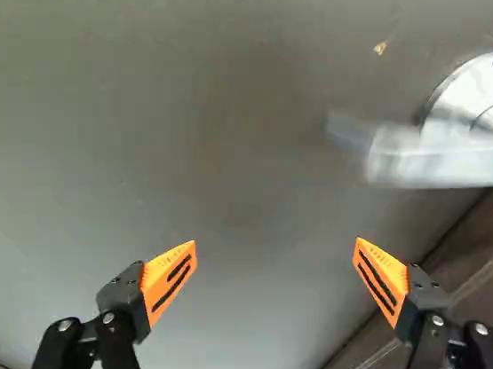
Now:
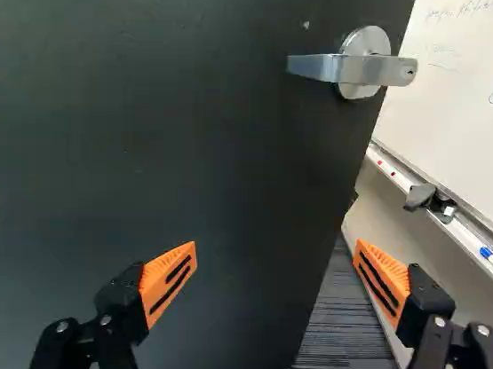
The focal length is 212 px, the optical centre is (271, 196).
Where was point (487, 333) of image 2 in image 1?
on the gripper
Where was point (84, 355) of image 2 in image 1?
on the gripper
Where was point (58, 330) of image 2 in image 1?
on the gripper
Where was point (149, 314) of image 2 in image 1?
on the gripper
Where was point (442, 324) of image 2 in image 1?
on the gripper
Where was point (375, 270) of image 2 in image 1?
on the gripper
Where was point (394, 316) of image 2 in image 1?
on the gripper
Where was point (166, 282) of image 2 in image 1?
on the gripper
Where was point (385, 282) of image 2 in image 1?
on the gripper
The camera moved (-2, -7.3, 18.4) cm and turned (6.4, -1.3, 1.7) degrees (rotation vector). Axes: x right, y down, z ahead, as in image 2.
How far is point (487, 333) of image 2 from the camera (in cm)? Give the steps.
Same point in image 1: it moves with the camera, so can't triangulate
Depth: about 9.5 cm
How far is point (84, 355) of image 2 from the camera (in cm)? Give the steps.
Same point in image 1: it moves with the camera, so can't triangulate
Depth: about 10.1 cm
